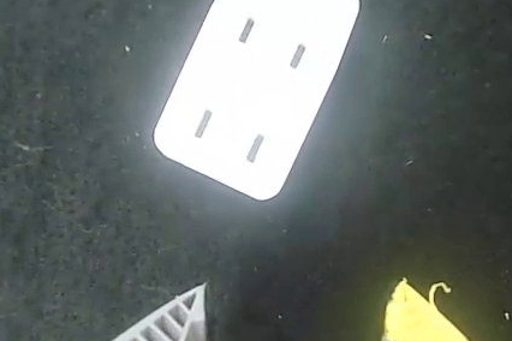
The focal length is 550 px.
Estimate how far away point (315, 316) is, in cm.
13.9
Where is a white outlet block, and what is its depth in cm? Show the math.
Pixel: (257, 72)
Opposite edges: (200, 31), (327, 90)
Span in the image = sqrt((327 - 200)**2 + (90 - 31)**2) = 140 px
True span ~ 2.9 cm
Distance = focal length * true span / span in the image = 550 * 2.9 / 140 = 11.4 cm
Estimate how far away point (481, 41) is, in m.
0.13
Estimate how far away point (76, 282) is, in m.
0.14
